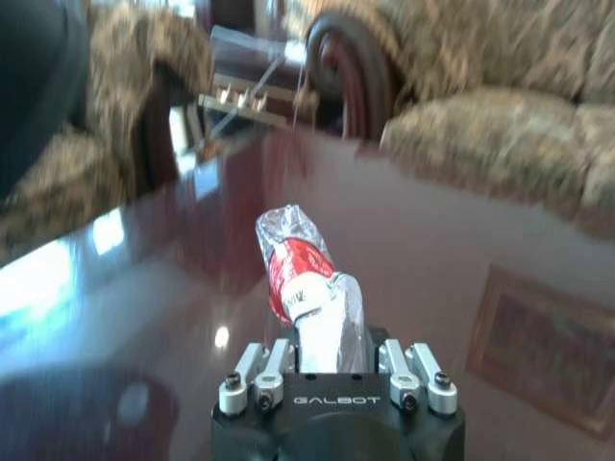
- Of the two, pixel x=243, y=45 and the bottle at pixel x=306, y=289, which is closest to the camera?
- the bottle at pixel x=306, y=289
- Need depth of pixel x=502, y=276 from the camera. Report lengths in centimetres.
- 35.4 centimetres
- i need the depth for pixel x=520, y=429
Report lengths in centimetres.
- 22.8 centimetres
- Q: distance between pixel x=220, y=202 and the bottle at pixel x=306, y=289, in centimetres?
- 30.7 centimetres
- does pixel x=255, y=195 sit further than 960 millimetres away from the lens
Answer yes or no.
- no
